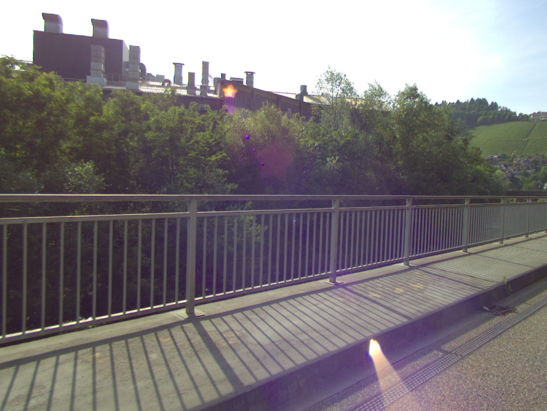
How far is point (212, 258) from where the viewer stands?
61.1 feet

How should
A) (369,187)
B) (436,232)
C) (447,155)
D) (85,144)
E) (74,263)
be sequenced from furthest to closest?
(447,155), (369,187), (85,144), (74,263), (436,232)

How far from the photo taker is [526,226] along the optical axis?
37.0 feet

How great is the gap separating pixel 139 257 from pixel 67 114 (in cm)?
863

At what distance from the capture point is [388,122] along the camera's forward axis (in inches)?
1637

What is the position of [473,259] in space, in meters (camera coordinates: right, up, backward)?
(3.85, -1.00, -7.48)

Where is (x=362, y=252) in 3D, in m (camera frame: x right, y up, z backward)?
(7.36, -3.74, -32.19)

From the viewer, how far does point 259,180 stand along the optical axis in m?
27.1

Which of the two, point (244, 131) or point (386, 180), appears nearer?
point (244, 131)

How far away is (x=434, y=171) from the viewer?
1841 inches

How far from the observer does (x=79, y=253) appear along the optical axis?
15203mm

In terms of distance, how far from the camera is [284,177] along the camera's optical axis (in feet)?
94.2

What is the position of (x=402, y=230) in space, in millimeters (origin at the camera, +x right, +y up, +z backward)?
(2204, -398, -6633)

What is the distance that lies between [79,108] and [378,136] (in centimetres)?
3016

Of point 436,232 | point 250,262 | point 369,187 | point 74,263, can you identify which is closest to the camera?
point 436,232

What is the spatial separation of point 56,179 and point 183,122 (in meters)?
9.54

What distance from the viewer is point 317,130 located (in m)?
36.8

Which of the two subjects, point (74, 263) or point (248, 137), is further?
point (248, 137)

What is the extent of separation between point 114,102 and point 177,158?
17.5 ft

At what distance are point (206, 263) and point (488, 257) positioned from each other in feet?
46.3

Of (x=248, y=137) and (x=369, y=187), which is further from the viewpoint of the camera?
(x=369, y=187)

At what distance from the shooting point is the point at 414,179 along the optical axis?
37512 mm

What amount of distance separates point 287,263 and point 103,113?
52.3ft
